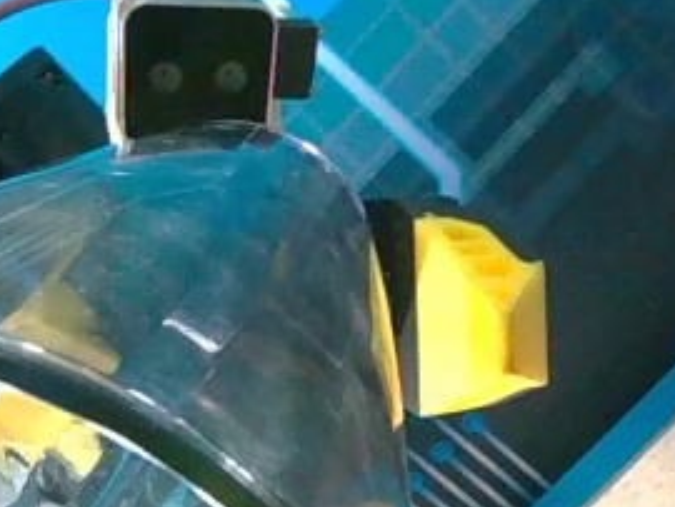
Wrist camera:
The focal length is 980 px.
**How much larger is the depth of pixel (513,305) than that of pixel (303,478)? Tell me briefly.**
Roughly 16.1 cm.

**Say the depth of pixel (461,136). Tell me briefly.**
Maybe 76.3 cm.

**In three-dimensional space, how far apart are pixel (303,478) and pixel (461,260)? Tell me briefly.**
Straight line: 18.6 cm.

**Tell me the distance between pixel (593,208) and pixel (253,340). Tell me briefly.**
~72.6 cm

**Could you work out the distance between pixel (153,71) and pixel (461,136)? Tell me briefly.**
Just about 52.0 cm.

